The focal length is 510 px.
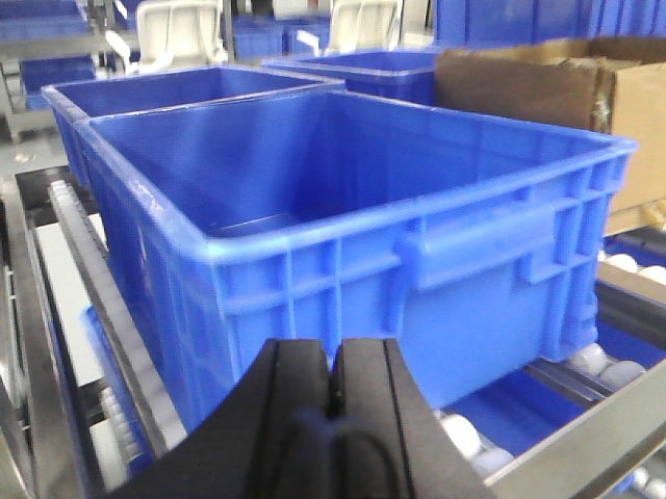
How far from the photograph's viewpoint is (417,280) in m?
0.269

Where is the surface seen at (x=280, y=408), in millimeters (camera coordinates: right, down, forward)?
(-7, 32, 91)

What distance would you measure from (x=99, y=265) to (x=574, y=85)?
21.36 inches

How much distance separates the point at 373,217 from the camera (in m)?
0.253

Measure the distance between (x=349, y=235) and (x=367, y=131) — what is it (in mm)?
363

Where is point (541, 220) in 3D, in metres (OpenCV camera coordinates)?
(0.132, -0.004, 0.309)

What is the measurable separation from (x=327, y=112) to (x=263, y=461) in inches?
24.16

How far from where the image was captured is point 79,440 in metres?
0.341

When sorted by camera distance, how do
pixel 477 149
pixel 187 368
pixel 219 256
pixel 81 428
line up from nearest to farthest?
pixel 219 256, pixel 187 368, pixel 81 428, pixel 477 149

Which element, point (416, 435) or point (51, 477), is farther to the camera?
point (51, 477)

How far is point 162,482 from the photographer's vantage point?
67 mm

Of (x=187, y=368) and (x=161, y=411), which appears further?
(x=161, y=411)

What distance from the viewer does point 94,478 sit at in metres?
0.326

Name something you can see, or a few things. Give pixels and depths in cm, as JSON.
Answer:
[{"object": "brown cardboard box", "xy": [562, 87], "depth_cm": 56.2}]

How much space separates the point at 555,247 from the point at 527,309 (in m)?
0.046

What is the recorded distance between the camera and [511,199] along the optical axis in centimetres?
30.5

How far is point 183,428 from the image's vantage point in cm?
34.9

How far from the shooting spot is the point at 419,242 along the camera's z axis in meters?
0.265
